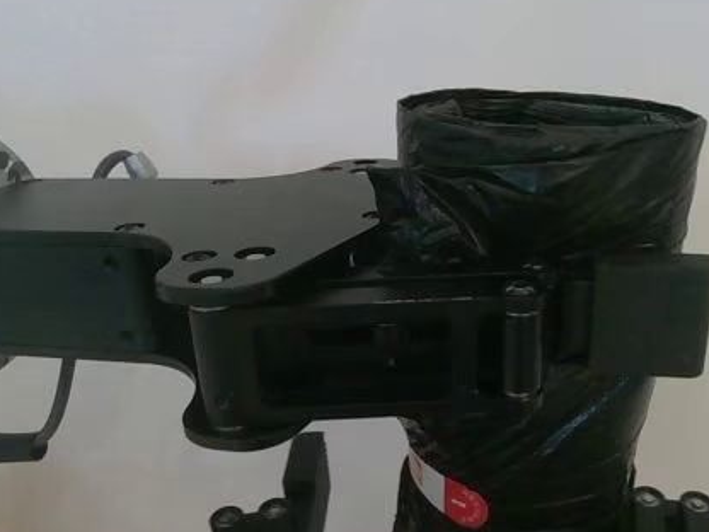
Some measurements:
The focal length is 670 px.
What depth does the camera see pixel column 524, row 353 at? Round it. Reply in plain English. Somewhere near 10cm.
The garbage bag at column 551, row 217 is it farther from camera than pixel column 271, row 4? no
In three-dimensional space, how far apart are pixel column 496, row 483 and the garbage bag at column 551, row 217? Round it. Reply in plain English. 5cm
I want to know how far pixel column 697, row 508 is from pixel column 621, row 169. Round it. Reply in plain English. Around 8cm.
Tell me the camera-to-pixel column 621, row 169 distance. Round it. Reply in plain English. Close to 10cm.
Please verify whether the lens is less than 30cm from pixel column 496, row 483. yes
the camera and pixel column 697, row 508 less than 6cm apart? no
